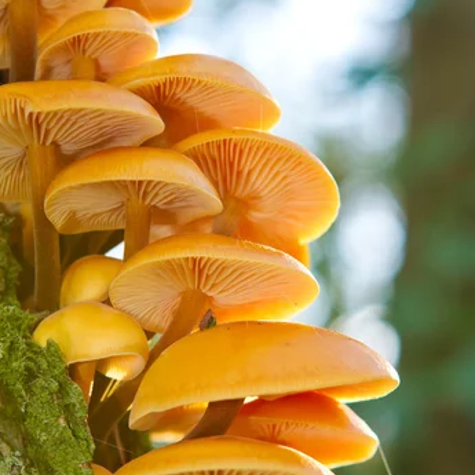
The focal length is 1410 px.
Q: distance between the mushroom stem at pixel (43, 227) and the small mushroom at pixel (127, 193) in millimetres? A rough figure will do. Spell it out.
Answer:
Eighteen millimetres
Depth-wise, which is further back, the mushroom stem at pixel (43, 227) or the mushroom cap at pixel (260, 368)?
Answer:
The mushroom stem
Give an estimate of the overall length of the small mushroom at pixel (127, 193). [millimetres] A rough figure will do. Spell it out.
Answer:
Thirty-two millimetres
How wide must the gripper open to fit around the mushroom stem at pixel (43, 227) in millimetres? A rough figure will do. Spell it out.
Answer:
Four millimetres
Roughly how far is the orange mushroom at pixel (200, 94) from the mushroom cap at pixel (260, 368) in the actual scene in millimetres? A rough figure will do. Spell it out.
Answer:
Sixty-six millimetres
The length of the orange mushroom at pixel (200, 94) is what in millimetres? A rough figure will do. Spell it out.
Answer:
Thirty-four millimetres
What's the distance from my viewpoint to the orange mushroom at pixel (200, 94) in millimetres? A rough figure will do. Spell it out.
Answer:
Two hundred eighty-one millimetres
